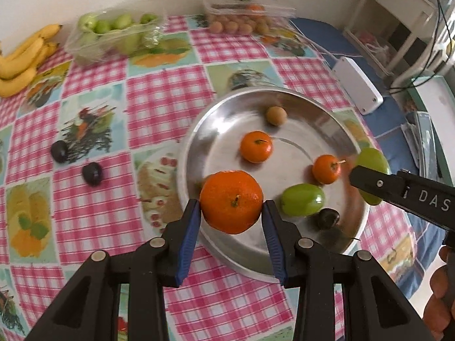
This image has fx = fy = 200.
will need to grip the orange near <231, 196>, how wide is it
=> 1.5 inches
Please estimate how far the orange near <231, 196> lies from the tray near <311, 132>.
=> 8.0 inches
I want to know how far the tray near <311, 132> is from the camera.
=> 10.6 inches
